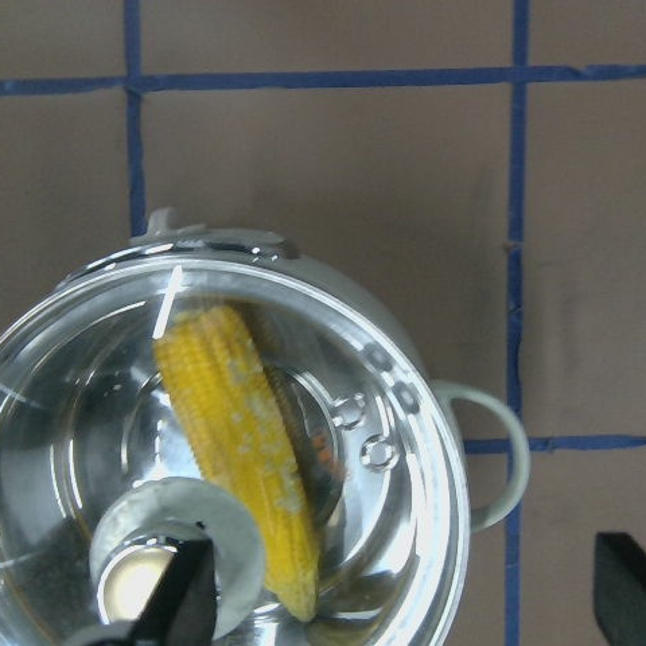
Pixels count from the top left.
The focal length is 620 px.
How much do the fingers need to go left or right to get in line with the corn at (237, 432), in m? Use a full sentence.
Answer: The lateral shift required before the jaws line up with the corn at (237, 432) is 0.072 m left.
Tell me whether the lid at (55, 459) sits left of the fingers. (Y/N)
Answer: Y
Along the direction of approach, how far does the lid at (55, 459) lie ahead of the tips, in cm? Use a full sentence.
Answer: The approach-axis offset between the TCP and the lid at (55, 459) is 17.2 cm.
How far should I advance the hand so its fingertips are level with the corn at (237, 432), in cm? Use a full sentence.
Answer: The approach depth from the fingertips to the corn at (237, 432) is about 15.5 cm.
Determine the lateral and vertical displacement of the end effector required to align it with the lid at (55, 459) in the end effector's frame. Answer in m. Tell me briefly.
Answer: Move the gripper 0.173 m left and 0.031 m down.
